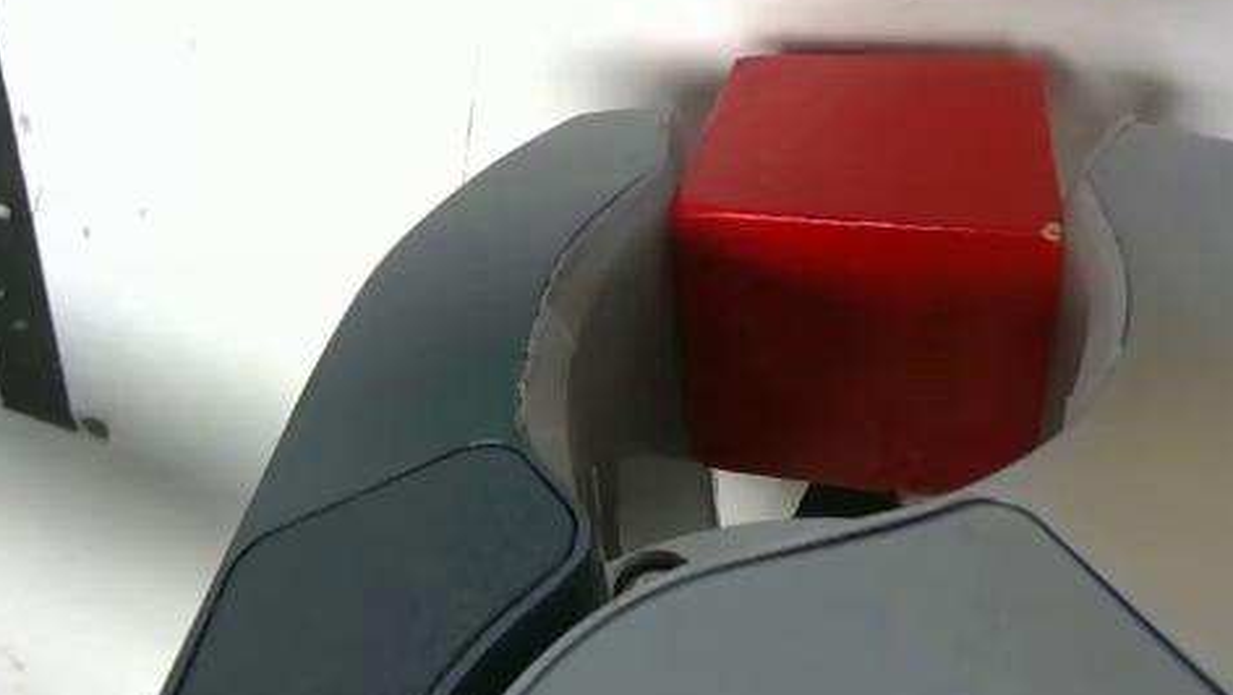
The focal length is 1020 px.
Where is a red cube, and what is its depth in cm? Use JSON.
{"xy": [871, 262], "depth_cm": 10.4}
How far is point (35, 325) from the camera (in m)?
0.23
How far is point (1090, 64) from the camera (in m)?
0.15
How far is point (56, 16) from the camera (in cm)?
18.0
